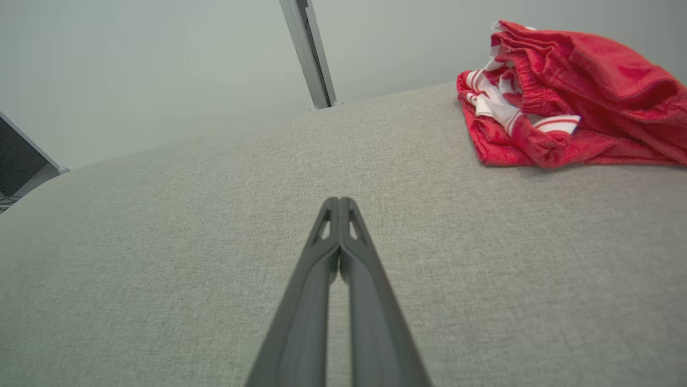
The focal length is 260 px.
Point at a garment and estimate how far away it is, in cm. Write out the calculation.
Location: (579, 101)
Endpoints: (571, 31), (571, 164)
Apparent span = 164 - 31 = 133 px
Actual span ≈ 9.8 cm
Distance from the camera = focal length × actual span / apparent span = 260 × 9.8 / 133 = 19.2 cm
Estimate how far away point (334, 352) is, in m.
0.152
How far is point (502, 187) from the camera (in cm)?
21.3
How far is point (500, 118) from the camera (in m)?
0.250
